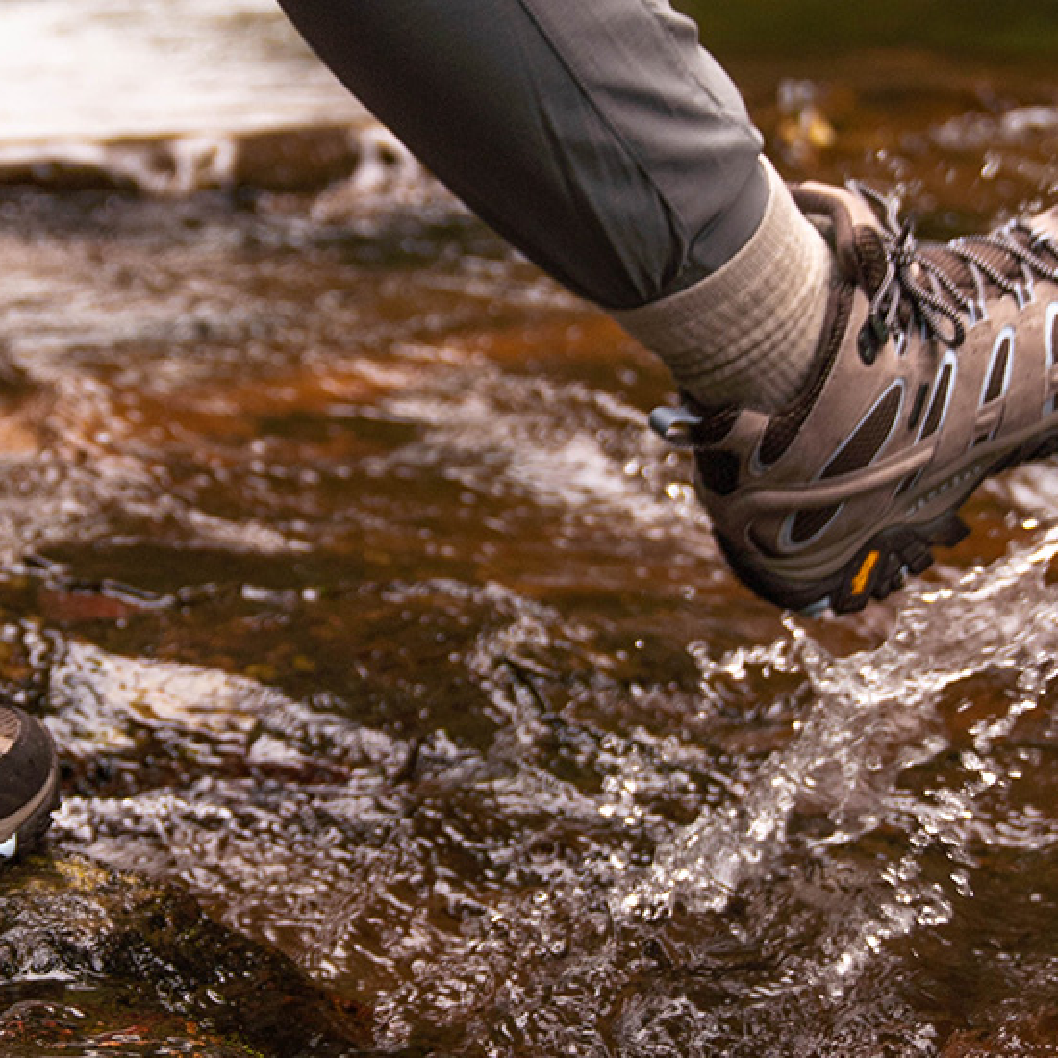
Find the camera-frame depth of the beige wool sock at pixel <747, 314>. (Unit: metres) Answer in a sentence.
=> In camera coordinates, the beige wool sock at pixel <747, 314> has a depth of 0.977 m.
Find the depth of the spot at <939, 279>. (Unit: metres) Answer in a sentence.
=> The spot at <939, 279> sits 1.073 m from the camera.
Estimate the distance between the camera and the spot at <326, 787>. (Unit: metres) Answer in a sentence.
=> Relative to the camera, the spot at <326, 787> sits at a depth of 1.148 m.
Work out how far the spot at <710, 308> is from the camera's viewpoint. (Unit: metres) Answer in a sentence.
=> Looking through the camera, the spot at <710, 308> is about 0.967 m away.
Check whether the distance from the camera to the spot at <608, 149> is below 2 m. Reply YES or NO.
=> YES.
